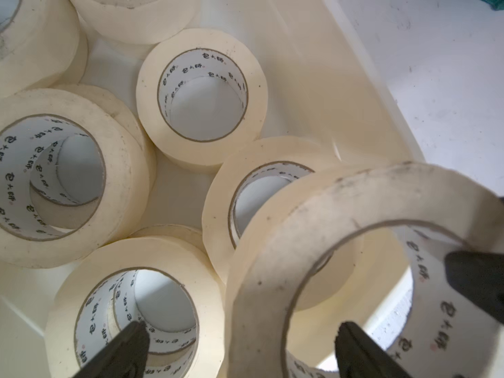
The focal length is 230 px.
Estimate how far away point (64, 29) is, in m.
0.181
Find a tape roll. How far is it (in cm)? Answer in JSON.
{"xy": [202, 60], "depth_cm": 21.4}
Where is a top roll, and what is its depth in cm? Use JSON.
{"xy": [24, 125], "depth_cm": 15.6}
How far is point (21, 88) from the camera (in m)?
0.179
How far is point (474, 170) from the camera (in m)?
0.251
